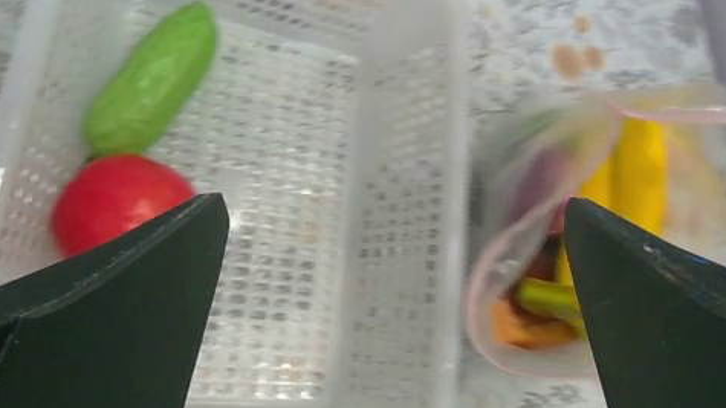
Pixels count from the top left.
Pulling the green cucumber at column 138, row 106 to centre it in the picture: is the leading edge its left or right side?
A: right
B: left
A
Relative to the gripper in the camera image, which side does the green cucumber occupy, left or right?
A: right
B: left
B
